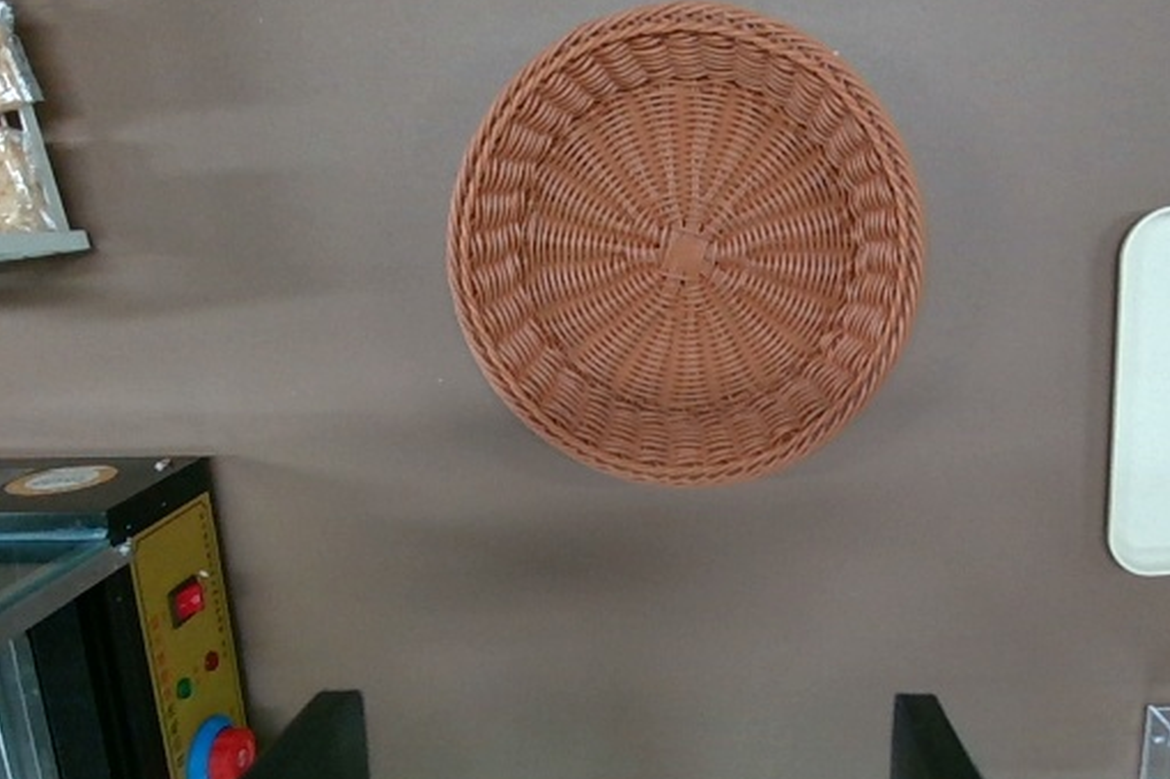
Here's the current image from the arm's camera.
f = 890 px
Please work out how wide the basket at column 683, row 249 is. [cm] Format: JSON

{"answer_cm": 28.9}

